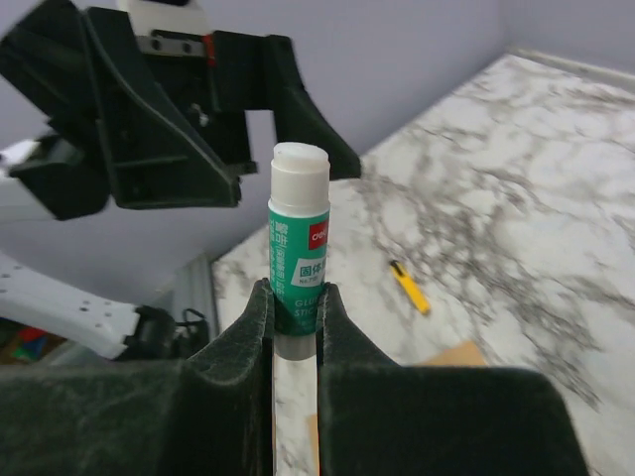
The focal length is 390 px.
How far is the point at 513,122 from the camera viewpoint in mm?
609

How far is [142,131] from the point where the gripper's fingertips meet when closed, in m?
0.130

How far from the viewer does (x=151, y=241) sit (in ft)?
2.632

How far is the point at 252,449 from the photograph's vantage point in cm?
6.4

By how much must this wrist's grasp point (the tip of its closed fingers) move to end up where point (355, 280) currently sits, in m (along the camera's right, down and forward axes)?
(0.058, 0.039, 0.429)

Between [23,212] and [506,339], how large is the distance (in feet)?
1.589

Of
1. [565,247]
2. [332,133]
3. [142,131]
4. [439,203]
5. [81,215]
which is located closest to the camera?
[142,131]

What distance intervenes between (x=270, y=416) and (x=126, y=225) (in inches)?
30.76

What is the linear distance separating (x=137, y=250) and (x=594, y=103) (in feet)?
2.763

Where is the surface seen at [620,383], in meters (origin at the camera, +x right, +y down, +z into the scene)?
(0.267, 0.127, 0.342)

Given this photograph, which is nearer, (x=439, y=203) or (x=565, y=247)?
(x=565, y=247)

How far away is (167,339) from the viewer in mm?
552

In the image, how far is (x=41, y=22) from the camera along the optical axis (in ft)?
0.791

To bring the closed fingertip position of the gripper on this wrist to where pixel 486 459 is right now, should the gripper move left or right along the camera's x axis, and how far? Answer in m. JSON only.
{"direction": "right", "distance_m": 0.018}

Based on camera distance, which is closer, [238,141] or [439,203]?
[238,141]

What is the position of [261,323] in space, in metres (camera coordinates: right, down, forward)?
(-0.015, 0.022, 0.101)

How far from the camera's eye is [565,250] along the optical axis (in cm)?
44.2

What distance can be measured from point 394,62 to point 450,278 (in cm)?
44.7

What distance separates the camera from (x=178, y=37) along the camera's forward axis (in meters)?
0.241

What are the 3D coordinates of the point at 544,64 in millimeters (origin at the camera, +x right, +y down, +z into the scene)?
(383, -301, 658)

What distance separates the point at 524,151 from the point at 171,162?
1.741ft

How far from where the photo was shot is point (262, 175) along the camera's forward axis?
2.569 feet

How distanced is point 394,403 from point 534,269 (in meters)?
0.481

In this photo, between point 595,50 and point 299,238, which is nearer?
point 299,238

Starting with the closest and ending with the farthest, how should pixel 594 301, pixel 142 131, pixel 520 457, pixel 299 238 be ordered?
pixel 520 457
pixel 299 238
pixel 142 131
pixel 594 301

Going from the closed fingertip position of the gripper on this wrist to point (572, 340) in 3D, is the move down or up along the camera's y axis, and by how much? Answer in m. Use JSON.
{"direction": "down", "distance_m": 0.080}

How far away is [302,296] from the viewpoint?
12.8 cm
